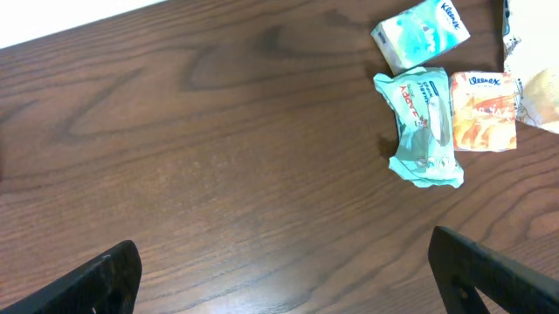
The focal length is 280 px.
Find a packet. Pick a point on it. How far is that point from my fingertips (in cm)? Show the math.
Where the fingertips would meet: pixel (276, 259), depth ≈ 9.5 cm
Packet: pixel (414, 92), depth ≈ 25.7 cm
Ahead = object depth - fingertip depth = 25.7 - 9.5 = 16.2 cm
Right of the fingertips ≈ 12.5 cm
Down from the fingertips ≈ -9.3 cm
Total distance = sqrt(ahead^2 + right^2 + down^2) = sqrt(16.2^2 + 12.5^2 + (-9.3)^2) = 22.5 cm
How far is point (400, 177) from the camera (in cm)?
28.3
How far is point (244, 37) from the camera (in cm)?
29.8
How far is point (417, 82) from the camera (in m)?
0.258
